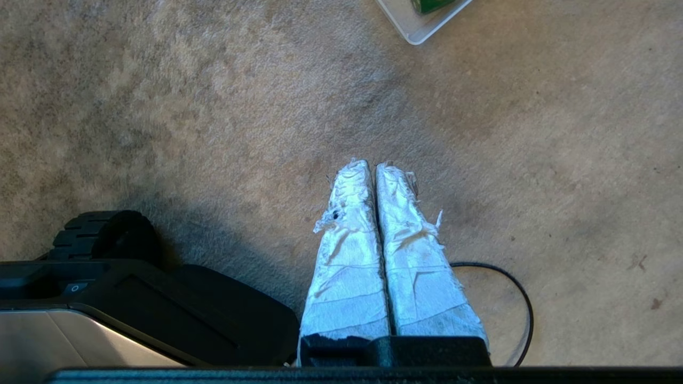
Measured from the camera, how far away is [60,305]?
0.264 meters

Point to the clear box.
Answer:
[408, 29]

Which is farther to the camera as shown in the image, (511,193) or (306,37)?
(511,193)

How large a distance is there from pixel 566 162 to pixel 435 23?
258mm

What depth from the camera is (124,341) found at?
26.7cm

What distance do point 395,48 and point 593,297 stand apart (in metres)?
0.476

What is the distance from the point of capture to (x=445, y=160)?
46.0 centimetres

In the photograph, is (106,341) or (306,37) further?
(306,37)

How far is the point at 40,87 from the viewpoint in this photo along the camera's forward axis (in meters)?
0.447

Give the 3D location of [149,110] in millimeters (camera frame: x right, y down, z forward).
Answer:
(-257, -111, 451)

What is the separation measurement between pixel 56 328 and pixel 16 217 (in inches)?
14.26

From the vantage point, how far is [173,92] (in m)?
0.443

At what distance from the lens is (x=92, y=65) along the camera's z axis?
437 millimetres

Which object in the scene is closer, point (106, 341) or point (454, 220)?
point (106, 341)

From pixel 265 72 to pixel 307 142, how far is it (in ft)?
0.333

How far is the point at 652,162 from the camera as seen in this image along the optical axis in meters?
0.456

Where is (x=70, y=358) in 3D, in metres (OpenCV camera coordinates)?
(-0.222, 0.133, 0.277)

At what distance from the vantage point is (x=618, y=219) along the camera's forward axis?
1.580ft
